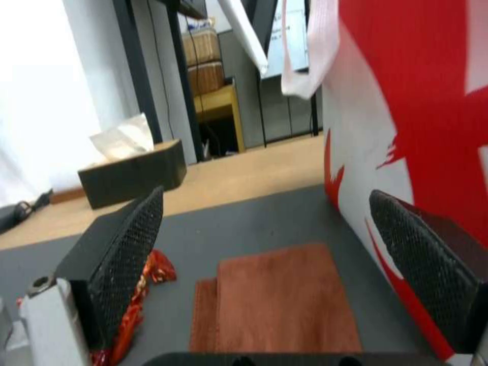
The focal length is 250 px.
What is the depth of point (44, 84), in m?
0.682
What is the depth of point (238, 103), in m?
2.486
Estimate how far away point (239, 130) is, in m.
2.409
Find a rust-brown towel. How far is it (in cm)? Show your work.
Pixel: (280, 300)
Endpoints: (195, 299), (346, 298)
Size in the image = √((346 − 195)² + (299 − 298)²) = 151 px
Real size ≈ 15.3 cm
Distance from the camera = focal length × real size / size in the image = 250 × 15.3 / 151 = 25.3 cm
